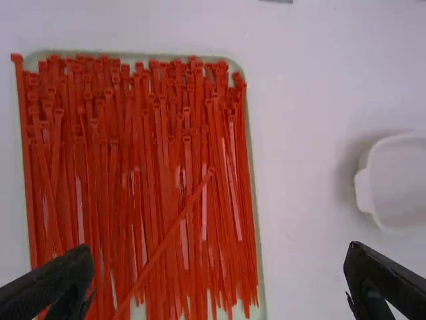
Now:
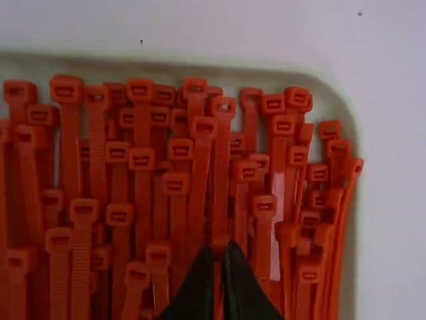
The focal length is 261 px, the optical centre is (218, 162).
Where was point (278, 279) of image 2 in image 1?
[222, 121]
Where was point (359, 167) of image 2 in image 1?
[245, 85]
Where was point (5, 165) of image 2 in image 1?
[138, 85]
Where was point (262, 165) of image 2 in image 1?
[213, 85]
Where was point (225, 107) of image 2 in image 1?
[200, 67]
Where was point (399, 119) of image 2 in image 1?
[263, 72]
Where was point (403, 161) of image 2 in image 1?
[266, 87]
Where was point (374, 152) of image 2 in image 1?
[254, 84]
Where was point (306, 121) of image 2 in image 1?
[227, 72]
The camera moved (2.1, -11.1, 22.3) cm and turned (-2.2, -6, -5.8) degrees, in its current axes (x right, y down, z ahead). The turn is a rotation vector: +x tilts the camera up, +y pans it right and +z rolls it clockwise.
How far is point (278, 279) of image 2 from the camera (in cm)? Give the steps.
Same point in image 1: (222, 121)
Lens distortion: small
With the camera's turn undone = (222, 121) rotated by (2.2, 6, 5.8) degrees = (254, 112)
Shift in y = 112 - 279 = -167 px
Pixels from centre = 112 - 162 = -50 px
Depth = (focal length * move down - pixels from centre * move ahead) / shift = (261 * (-11.1) - (-50) * 22.3) / (-167) = (-2897.1 - (-1115)) / (-167) = -1782.1 / (-167) = 10.7 cm
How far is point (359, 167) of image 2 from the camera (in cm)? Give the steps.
Same point in image 1: (245, 85)
Lens distortion: small
With the camera's turn undone = (245, 85) rotated by (2.2, 6, 5.8) degrees = (282, 77)
Shift in y = 77 - 167 = -90 px
Pixels from centre = 77 - 162 = -85 px
Depth = (focal length * move down - pixels from centre * move ahead) / shift = (261 * (-11.1) - (-85) * 22.3) / (-90) = (-2897.1 - (-1895.5)) / (-90) = -1001.6 / (-90) = 11.1 cm
